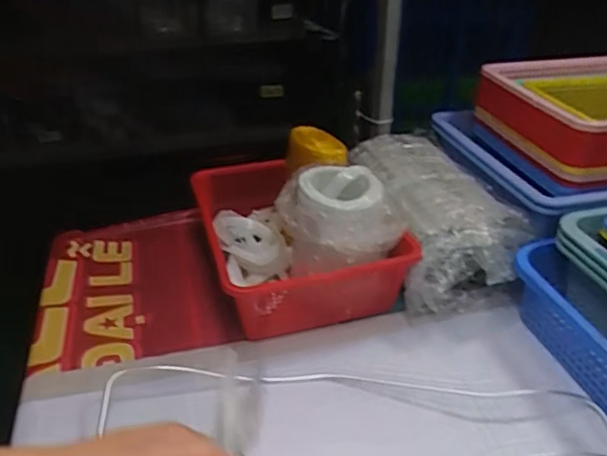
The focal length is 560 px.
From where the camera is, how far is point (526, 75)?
43.24 inches

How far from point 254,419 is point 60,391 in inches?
9.97

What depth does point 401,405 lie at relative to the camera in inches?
26.77

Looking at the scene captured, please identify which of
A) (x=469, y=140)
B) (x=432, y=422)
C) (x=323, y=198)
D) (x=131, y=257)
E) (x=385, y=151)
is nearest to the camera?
(x=432, y=422)

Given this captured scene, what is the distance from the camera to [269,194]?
103.9 cm

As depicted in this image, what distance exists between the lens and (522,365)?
0.788 m

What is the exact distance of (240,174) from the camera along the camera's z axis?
3.253 ft

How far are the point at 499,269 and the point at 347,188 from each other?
23.8cm

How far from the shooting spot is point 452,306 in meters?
0.852

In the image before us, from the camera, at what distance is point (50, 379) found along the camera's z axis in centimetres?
72.5

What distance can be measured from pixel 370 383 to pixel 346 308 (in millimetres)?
137

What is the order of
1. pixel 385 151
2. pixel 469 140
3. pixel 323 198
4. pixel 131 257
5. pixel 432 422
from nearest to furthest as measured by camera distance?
pixel 432 422
pixel 323 198
pixel 131 257
pixel 385 151
pixel 469 140

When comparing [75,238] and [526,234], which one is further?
[75,238]

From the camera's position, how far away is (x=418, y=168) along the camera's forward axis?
97.9 cm

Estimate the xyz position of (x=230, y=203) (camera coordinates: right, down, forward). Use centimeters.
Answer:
(-13.6, -4.5, 105.3)

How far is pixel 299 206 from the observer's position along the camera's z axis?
0.777 m

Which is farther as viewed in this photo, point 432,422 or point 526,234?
point 526,234

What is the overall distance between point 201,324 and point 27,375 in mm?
231

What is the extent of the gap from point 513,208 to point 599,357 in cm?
25.5

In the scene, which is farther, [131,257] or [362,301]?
[131,257]

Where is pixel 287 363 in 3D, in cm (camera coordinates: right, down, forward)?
(-2.0, 17.9, 74.2)

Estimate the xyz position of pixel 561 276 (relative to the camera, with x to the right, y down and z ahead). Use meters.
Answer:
(0.391, 0.073, 0.853)

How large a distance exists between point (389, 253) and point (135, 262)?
0.438 metres
